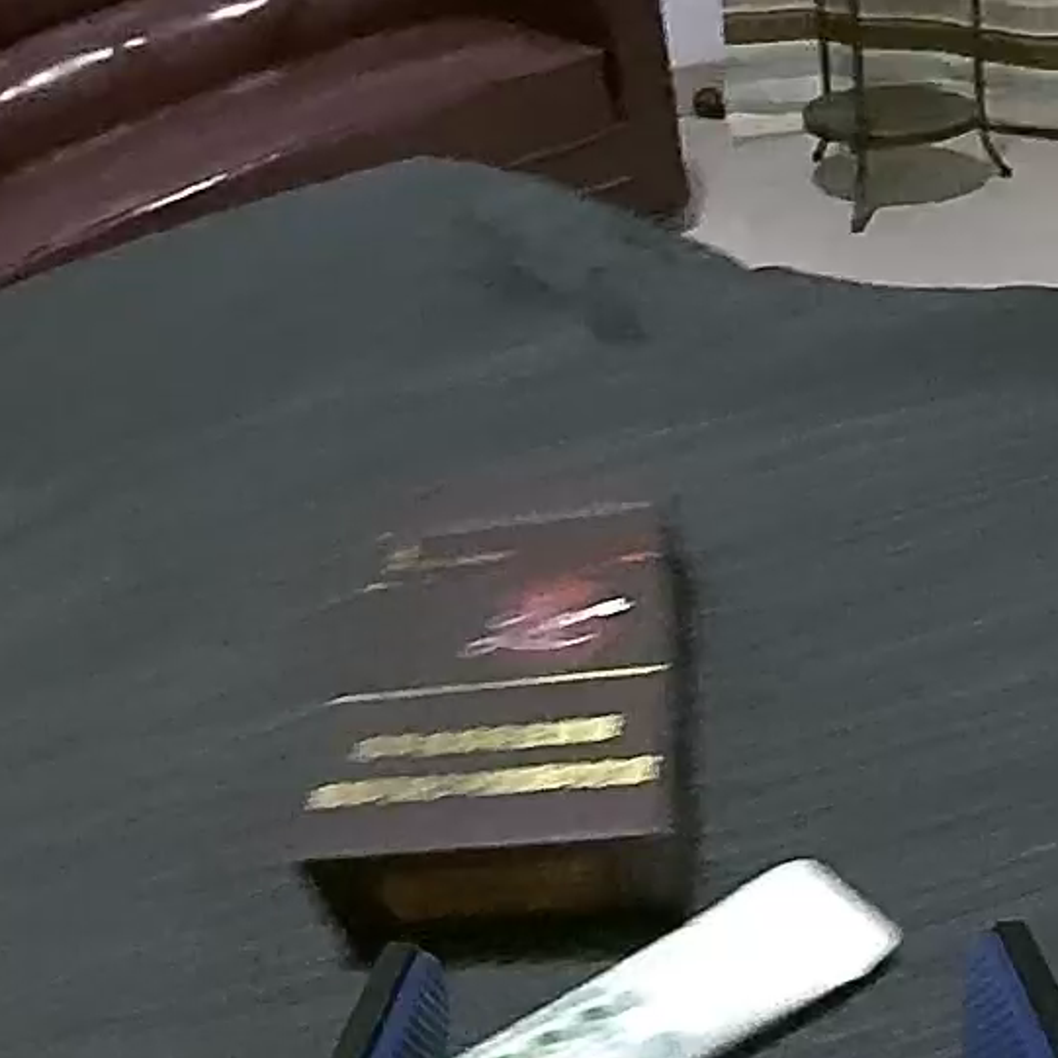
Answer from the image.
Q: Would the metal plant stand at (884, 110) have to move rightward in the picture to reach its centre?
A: no
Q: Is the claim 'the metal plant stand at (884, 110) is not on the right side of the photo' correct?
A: no
